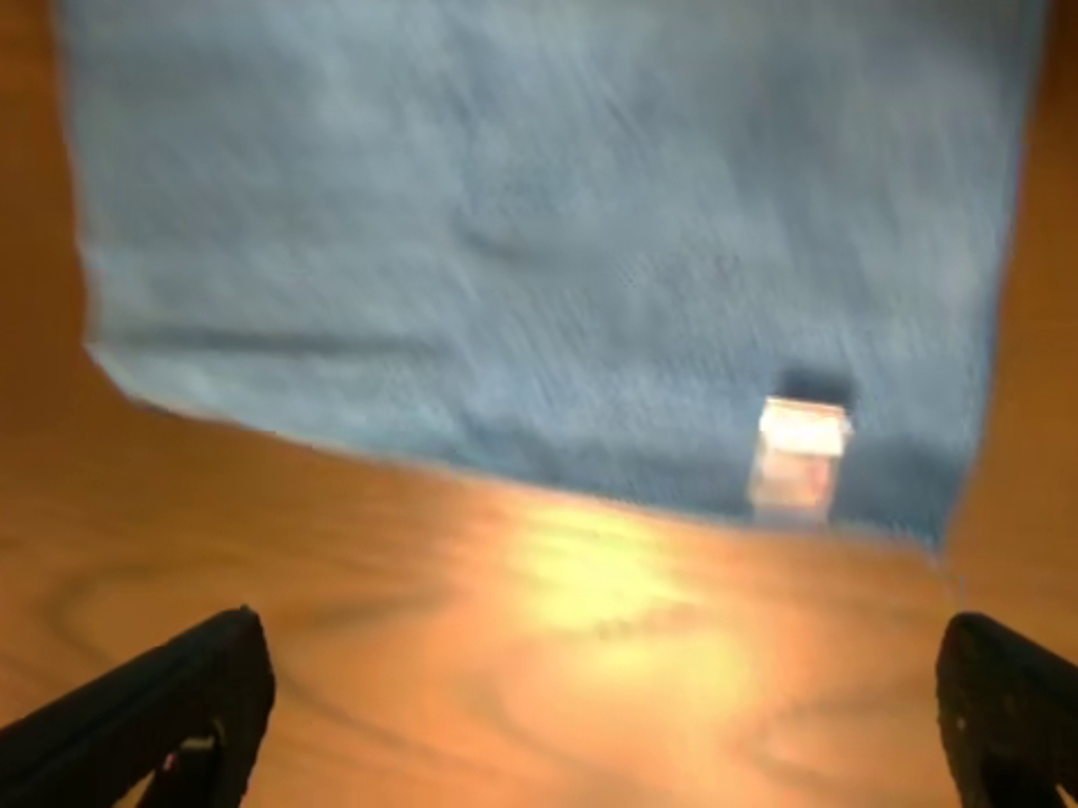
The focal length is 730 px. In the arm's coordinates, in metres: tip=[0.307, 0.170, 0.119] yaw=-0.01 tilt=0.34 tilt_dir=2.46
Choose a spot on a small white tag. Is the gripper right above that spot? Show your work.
Small white tag: pixel (807, 429)
Going straight down, the gripper lands at: (712, 426)
Gap right in the image ~ 0.027 m
Gap up in the image ~ 0.001 m
Image right, in the arm's axes = (cos(yaw), sin(yaw)) = (cos(-0.01), sin(-0.01)) = (1.000, -0.010)
Image up, in the arm's axes = (-sin(yaw), cos(yaw)) = (0.010, 1.000)
Move = gap right * image right + gap up * image up = 0.027 * (1.000, -0.010) + 0.001 * (0.010, 1.000) = (0.027, 0.001) m
Goal = tip + move = (0.307, 0.170) + (0.027, 0.001) = (0.334, 0.171) m
Distance to move = sqrt(0.027**2 + 0.001**2) = 0.027 m
Lined up (within 0.02 m)? 0.027 >= 0.02, so no
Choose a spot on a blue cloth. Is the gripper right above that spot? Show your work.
Blue cloth: pixel (492, 227)
Going straight down, the gripper lands at: (712, 426)
Gap right in the image ~ -0.068 m
Gap up in the image ~ 0.058 m
Image right, in the arm's axes = (cos(yaw), sin(yaw)) = (cos(-0.01), sin(-0.01)) = (1.000, -0.010)
Image up, in the arm's axes = (-sin(yaw), cos(yaw)) = (0.010, 1.000)
Move = gap right * image right + gap up * image up = -0.068 * (1.000, -0.010) + 0.058 * (0.010, 1.000) = (-0.067, 0.059) m
Goal = tip + move = (0.307, 0.170) + (-0.067, 0.059) = (0.240, 0.229) m
Distance to move = sqrt((-0.067)**2 + 0.059**2) = 0.089 m
Lined up (within 0.02 m)? 0.089 >= 0.02, so no
